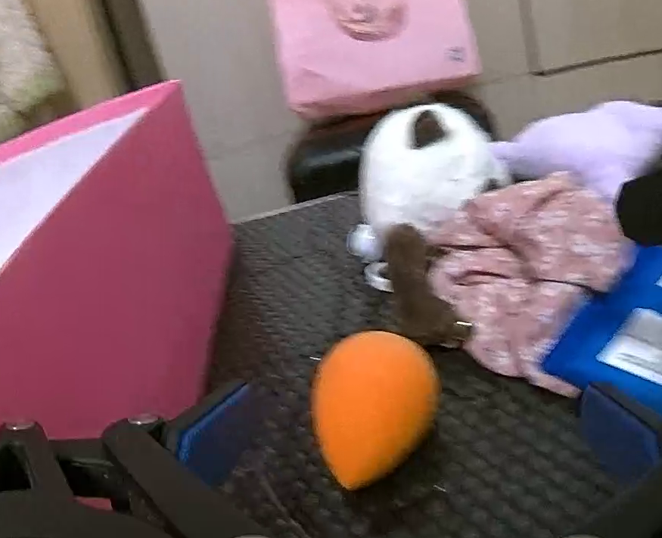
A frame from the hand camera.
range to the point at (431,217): 24.9 centimeters
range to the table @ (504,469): 16.8 centimeters
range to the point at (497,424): 18.5 centimeters
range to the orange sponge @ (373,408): 17.0 centimeters
